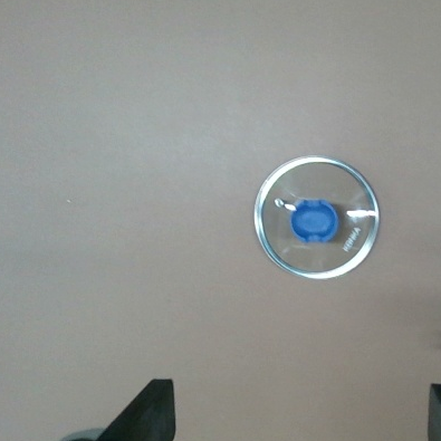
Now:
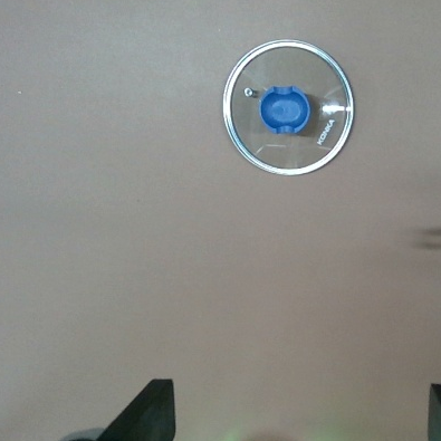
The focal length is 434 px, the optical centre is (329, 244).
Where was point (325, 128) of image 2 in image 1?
[350, 236]
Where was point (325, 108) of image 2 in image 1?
[350, 215]
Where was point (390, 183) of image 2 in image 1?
[413, 287]
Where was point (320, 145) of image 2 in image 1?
[346, 251]
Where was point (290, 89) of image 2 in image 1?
[320, 203]
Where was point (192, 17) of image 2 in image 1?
[230, 136]
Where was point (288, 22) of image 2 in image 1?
[317, 141]
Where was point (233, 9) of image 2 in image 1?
[268, 129]
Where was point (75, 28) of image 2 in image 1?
[124, 145]
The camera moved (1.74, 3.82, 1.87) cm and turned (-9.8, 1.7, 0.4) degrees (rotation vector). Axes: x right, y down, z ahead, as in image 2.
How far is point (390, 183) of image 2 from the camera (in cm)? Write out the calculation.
Match in image 1: (413, 287)
Lens distortion: small
Corrected for the turn = (413, 287) rotated by (9.8, -1.7, -0.4) degrees = (400, 212)
Disparity in y = 212 - 183 = 29 px
Pixels from centre = 212 - 244 = -32 px
Depth = (focal length * move down - pixels from centre * move ahead) / disparity = (434 * 3.82 - (-32) * 1.87) / 29 = (1657.88 - (-59.84)) / 29 = 1717.72 / 29 = 59.2 cm
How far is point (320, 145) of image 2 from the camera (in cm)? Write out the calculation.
Match in image 1: (346, 251)
Lens distortion: small
Corrected for the turn = (346, 251) rotated by (9.8, -1.7, -0.4) degrees = (333, 176)
Disparity in y = 176 - 145 = 31 px
Pixels from centre = 176 - 244 = -68 px
Depth = (focal length * move down - pixels from centre * move ahead) / disparity = (434 * 3.82 - (-68) * 1.87) / 31 = (1657.88 - (-127.16)) / 31 = 1785.04 / 31 = 57.6 cm
